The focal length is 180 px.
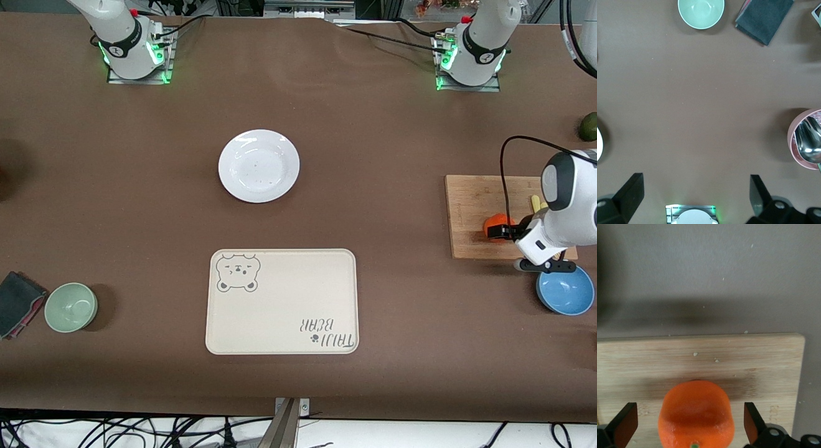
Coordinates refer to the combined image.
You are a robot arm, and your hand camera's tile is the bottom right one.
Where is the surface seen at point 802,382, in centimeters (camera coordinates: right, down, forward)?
(11.4, 5.7, 22.3)

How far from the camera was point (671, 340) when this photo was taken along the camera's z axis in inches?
7.35

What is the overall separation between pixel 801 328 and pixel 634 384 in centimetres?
19.5

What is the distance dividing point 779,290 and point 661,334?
134 millimetres

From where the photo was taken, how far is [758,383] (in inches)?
8.01

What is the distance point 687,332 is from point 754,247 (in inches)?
4.25

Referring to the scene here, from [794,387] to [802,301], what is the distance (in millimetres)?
96

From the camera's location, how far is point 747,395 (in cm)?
20.7

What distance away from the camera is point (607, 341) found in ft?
0.600

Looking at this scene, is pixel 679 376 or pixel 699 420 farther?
pixel 679 376

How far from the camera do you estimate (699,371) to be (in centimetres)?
19.6

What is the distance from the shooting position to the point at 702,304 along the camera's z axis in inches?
7.46

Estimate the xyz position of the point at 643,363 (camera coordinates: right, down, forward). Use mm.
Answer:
(-70, 30, 189)

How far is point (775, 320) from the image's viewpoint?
19.9cm

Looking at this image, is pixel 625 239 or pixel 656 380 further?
pixel 656 380

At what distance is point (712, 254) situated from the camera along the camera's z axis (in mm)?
176

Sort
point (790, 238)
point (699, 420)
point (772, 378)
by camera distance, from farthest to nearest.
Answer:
point (772, 378) → point (790, 238) → point (699, 420)
